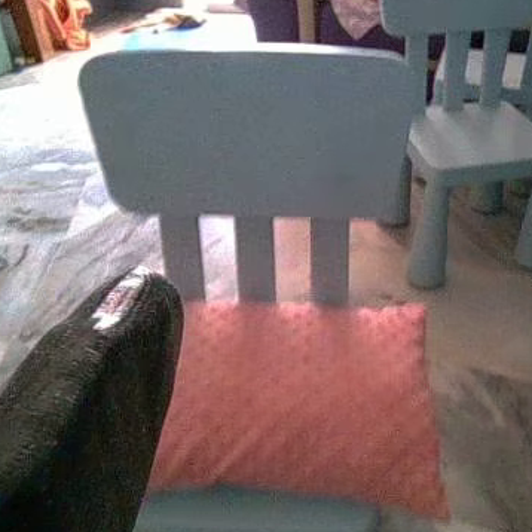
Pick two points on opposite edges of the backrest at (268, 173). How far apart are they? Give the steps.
Real size: about 33.4 cm
Endpoints: (104, 173), (399, 173)
Size in pixels = 399 - 104 = 295 px
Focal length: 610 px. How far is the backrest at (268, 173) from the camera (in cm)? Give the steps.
Distance from the camera = focal length * real size / size in pixels = 610 * 33.4 / 295 = 69.1 cm
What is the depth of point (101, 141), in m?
0.67
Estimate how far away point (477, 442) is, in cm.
101.2
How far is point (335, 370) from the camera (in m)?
0.63
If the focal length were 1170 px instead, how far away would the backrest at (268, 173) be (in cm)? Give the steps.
Distance from the camera = focal length * real size / size in pixels = 1170 * 33.4 / 295 = 132.5 cm
